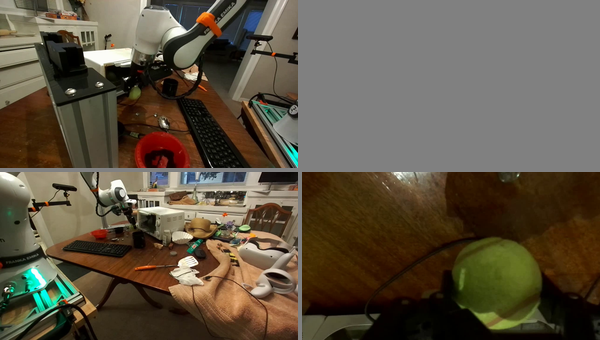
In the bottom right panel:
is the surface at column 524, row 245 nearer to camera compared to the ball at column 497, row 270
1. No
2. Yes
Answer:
1.
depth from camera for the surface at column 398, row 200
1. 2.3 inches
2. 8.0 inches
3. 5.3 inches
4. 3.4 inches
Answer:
2.
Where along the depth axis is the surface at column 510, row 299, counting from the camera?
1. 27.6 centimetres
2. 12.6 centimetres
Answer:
2.
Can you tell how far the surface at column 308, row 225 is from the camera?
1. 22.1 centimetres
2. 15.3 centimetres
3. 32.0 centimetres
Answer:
1.
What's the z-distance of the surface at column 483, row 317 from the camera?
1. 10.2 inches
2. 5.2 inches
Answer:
2.
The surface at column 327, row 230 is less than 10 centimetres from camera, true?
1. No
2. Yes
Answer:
1.
